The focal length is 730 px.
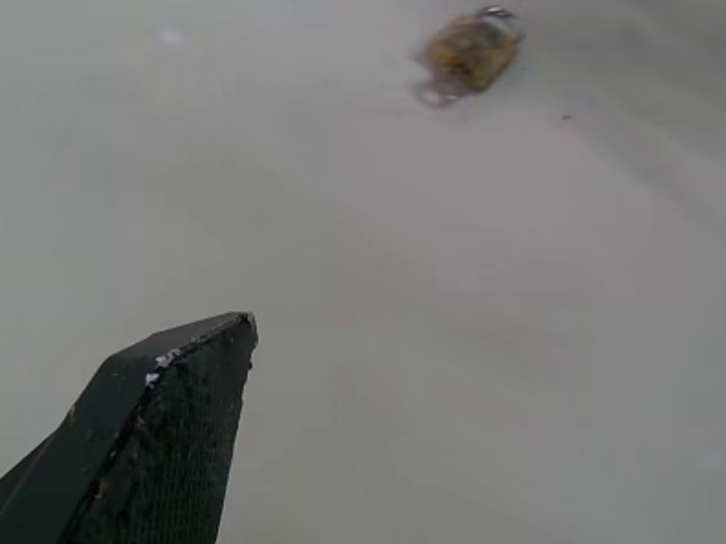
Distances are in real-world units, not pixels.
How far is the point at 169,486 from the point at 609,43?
25.2 centimetres

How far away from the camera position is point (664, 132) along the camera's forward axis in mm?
246

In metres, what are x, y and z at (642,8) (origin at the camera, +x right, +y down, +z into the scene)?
(0.117, -0.111, 0.292)

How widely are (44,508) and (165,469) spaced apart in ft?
0.046

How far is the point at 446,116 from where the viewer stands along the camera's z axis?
0.224 meters

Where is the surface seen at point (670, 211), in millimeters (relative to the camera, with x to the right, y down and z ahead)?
(97, -19, 221)

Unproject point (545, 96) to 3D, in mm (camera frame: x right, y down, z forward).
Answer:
(62, -60, 241)

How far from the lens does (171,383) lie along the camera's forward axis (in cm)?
7.5

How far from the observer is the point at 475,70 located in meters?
0.230

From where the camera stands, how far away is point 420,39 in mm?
244

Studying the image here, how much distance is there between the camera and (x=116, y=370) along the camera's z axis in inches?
3.02

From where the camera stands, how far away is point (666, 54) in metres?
0.276

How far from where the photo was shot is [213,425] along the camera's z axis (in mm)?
86

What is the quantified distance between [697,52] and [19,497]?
0.971 feet

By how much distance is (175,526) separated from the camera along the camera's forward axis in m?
0.074
